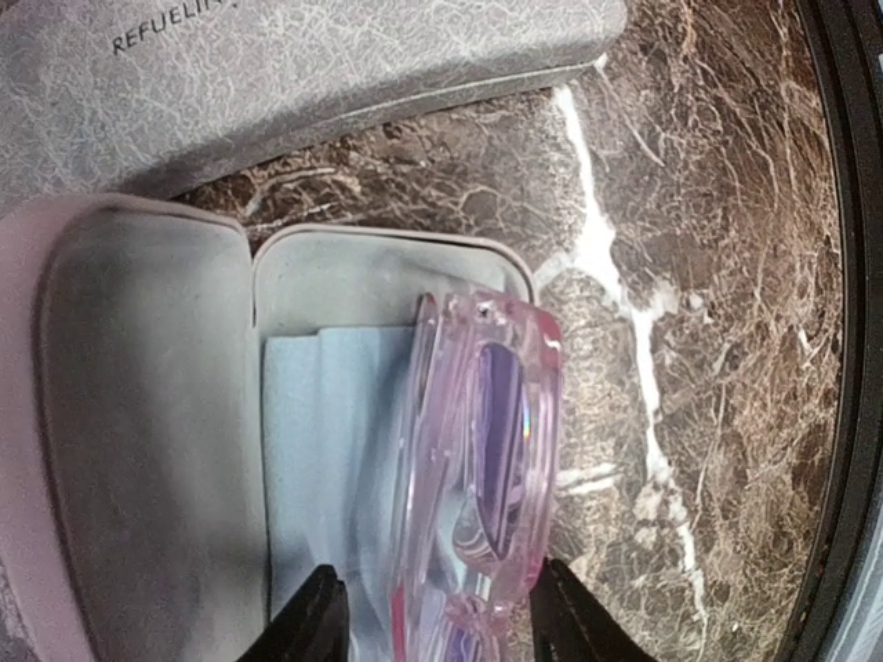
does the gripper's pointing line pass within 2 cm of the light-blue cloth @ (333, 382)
no

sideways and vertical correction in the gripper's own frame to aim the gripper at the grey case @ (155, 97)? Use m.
0.06 m left, 0.10 m up

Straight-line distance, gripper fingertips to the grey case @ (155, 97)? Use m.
about 0.12 m

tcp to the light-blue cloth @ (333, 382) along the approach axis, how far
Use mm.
about 36 mm

